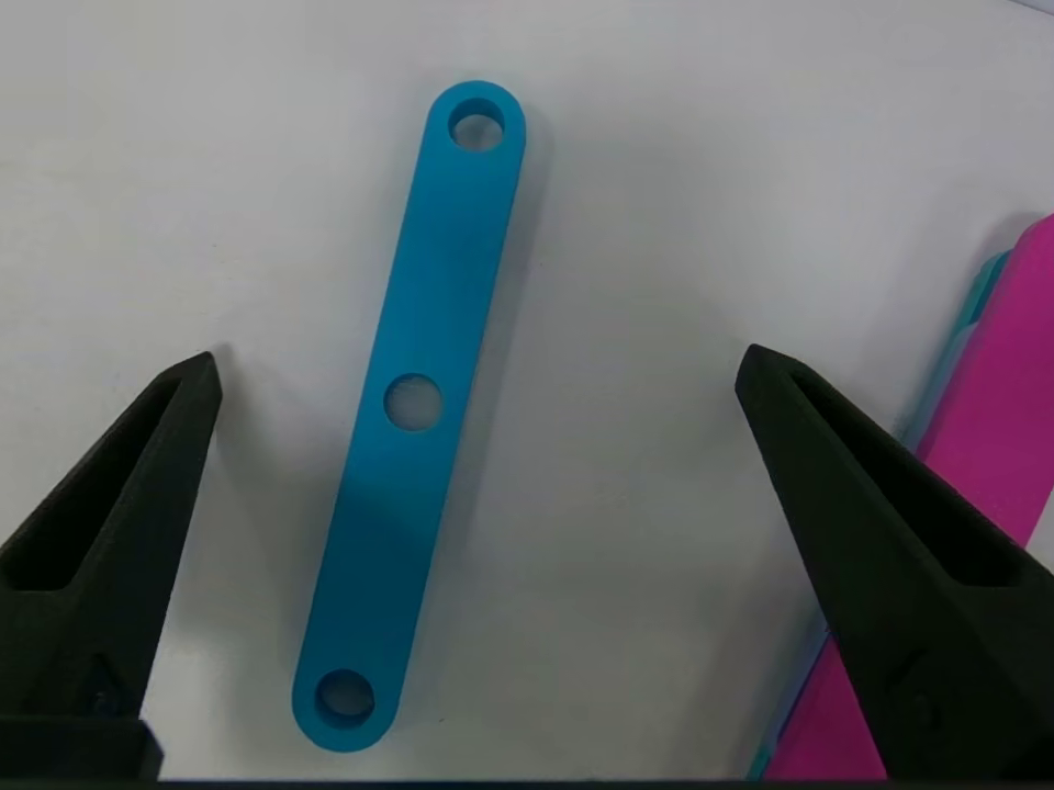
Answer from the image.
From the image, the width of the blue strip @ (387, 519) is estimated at 0.7 inches.
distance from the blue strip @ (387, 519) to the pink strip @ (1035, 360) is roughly 4.4 inches
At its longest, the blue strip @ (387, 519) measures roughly 4.6 inches.
